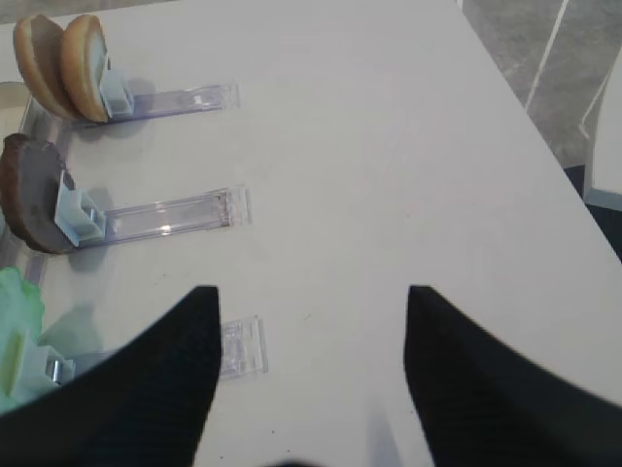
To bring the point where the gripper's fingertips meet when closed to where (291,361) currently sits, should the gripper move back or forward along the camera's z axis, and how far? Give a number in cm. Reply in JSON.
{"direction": "forward", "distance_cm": 17.4}

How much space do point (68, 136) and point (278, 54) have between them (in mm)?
221

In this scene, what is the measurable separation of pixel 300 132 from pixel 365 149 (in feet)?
0.204

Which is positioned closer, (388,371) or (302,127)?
(388,371)

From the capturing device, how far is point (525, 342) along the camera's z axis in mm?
304

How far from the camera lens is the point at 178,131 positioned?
433mm

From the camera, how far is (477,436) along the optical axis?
7.8cm

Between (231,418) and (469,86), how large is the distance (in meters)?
0.368

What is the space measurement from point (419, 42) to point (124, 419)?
517 mm

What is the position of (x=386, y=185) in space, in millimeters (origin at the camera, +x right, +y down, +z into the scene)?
(60, -28, 390)

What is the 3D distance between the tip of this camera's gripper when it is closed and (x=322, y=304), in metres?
0.202

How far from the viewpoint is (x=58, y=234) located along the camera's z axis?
1.053 feet

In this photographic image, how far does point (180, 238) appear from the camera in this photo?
35.8 centimetres

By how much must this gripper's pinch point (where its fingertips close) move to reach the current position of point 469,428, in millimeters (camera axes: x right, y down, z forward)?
(27, 11, -41)

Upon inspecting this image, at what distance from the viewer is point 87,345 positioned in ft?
1.006

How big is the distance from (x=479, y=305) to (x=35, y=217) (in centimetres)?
29.2

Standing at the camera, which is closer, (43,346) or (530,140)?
(43,346)

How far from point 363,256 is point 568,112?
146.1 cm

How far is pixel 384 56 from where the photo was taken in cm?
49.8

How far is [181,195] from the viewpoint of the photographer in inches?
15.17

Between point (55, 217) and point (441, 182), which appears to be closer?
point (55, 217)

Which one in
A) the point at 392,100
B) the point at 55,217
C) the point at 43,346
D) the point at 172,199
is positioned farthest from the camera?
the point at 392,100

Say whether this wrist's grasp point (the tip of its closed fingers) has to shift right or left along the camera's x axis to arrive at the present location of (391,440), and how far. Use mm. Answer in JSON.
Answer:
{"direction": "right", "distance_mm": 44}

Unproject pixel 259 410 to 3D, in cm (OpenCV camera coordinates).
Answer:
(-3.2, 11.2, 28.1)

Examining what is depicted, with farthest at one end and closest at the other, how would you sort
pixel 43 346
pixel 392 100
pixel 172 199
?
pixel 392 100
pixel 172 199
pixel 43 346

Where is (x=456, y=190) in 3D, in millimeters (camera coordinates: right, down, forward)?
(115, -23, 385)

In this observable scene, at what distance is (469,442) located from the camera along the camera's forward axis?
8.1cm
